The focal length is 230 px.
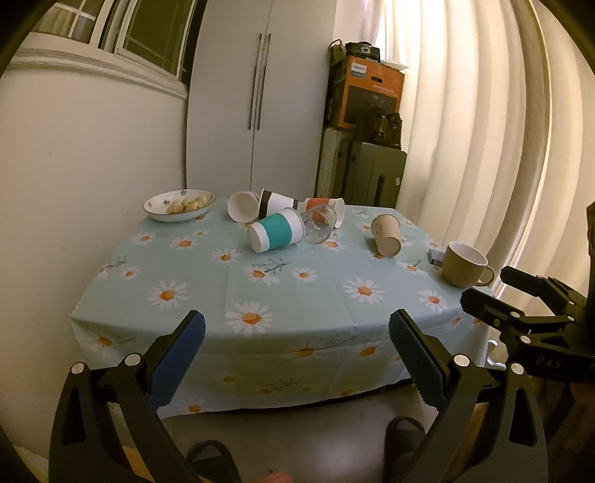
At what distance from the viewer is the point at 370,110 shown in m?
1.138

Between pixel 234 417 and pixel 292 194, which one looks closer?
pixel 234 417

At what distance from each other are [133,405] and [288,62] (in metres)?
1.836

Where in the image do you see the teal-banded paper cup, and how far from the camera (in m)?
[275,234], 0.410 m

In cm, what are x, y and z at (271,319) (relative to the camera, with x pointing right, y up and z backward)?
(-3.5, -9.3, -28.8)

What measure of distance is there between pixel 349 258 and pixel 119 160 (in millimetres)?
913

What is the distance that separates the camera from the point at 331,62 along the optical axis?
1265 mm

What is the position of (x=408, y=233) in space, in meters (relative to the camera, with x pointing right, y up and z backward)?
(0.311, 0.043, -0.602)

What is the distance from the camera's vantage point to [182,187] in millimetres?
1558

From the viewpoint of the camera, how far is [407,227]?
64.5 cm

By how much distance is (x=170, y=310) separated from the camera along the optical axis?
0.269 m

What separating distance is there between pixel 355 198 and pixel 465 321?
1067 millimetres

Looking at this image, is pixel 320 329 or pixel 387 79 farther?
pixel 387 79

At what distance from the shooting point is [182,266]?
360mm

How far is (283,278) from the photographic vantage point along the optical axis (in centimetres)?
36.9

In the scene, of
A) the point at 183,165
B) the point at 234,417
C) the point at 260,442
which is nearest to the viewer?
the point at 260,442

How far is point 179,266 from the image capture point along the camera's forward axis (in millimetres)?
356

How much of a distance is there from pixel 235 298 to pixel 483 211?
1.022 meters
